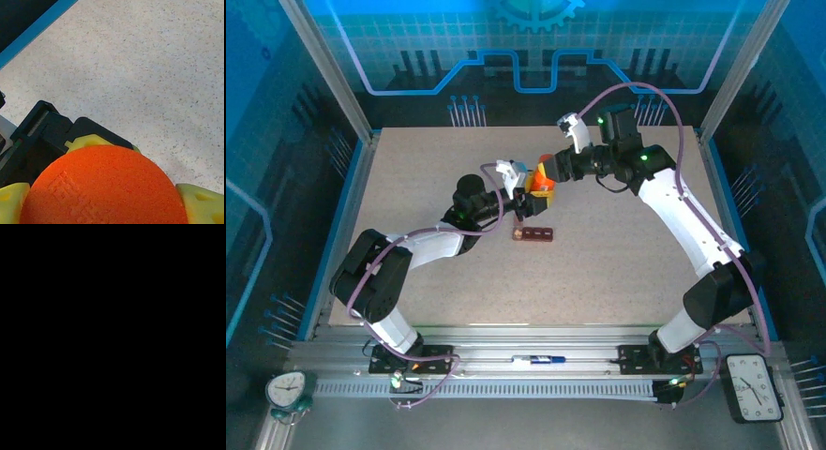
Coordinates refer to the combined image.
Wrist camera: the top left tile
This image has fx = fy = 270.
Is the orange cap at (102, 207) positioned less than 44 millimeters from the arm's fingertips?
Yep.
